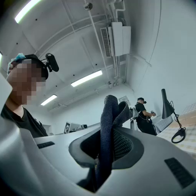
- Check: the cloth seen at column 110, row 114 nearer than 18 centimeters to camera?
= yes
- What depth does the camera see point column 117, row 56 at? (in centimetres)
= 177
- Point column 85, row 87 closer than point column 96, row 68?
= no
